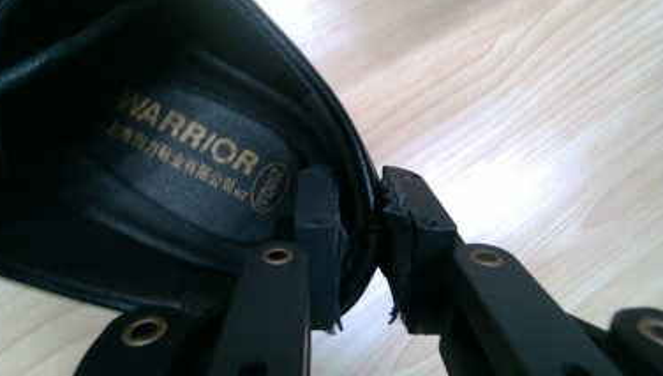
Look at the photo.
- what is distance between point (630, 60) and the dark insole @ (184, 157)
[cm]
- approx. 26.6 cm
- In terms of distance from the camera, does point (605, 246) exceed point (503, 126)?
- yes
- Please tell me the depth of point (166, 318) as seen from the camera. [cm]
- approx. 6.0 cm
